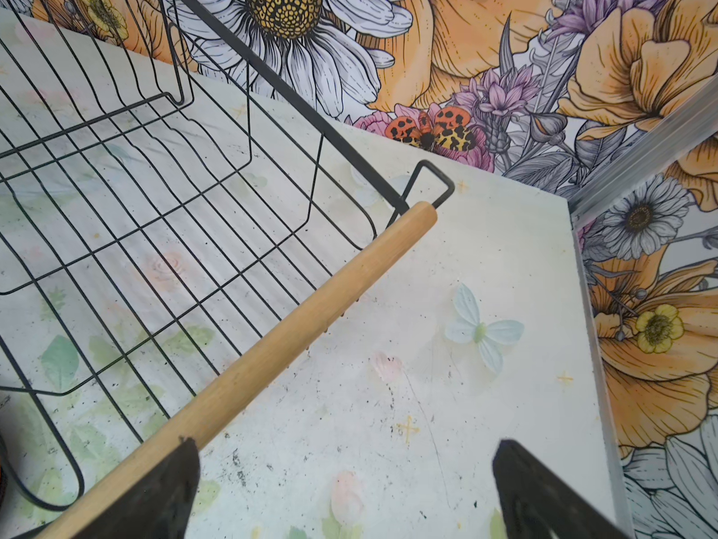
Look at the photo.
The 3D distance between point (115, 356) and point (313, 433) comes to 21.5 cm.
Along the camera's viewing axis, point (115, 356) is 29.4 cm out.
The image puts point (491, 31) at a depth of 40.7 cm.
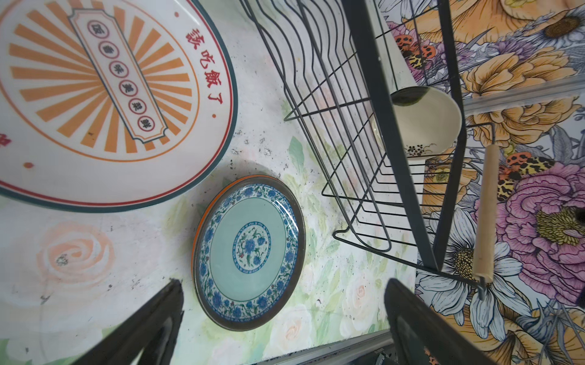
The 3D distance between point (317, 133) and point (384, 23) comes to 41.4 cm.
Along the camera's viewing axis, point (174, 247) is 20.0 cm out.
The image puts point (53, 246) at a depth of 14.7 cm.
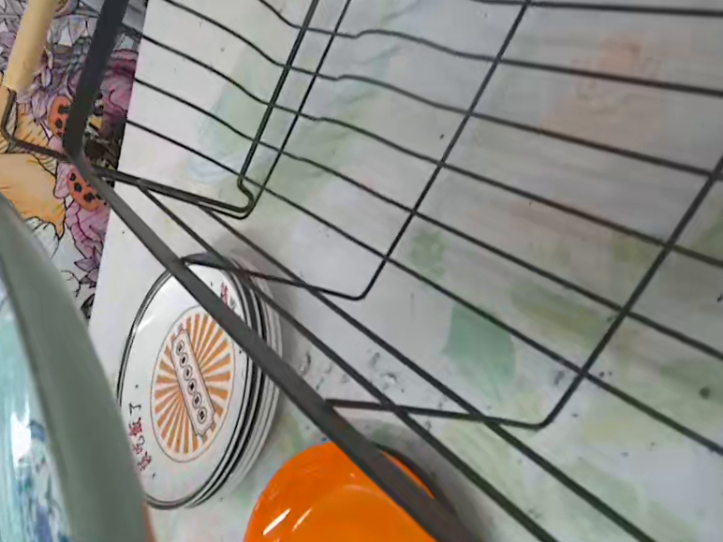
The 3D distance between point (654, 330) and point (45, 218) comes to 64.8 cm.
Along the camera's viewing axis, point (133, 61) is 81.9 cm out.
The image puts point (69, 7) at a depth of 75.7 cm.
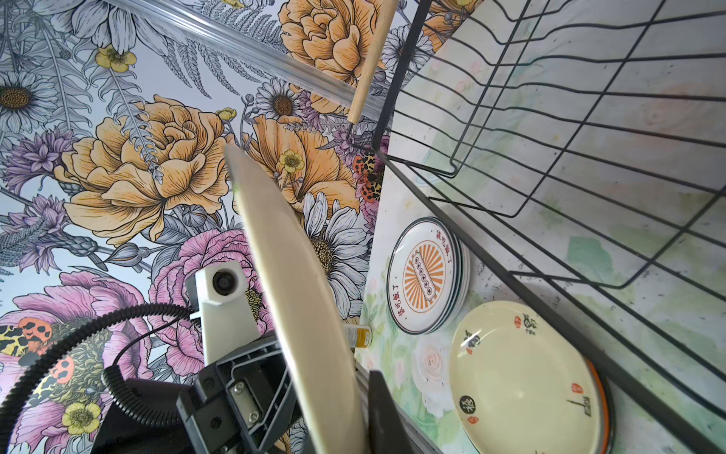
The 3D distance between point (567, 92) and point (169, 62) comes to 78.2 cm.
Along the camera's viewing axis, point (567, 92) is 28.8 cm out.
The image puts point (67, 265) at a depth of 51.6 cm.
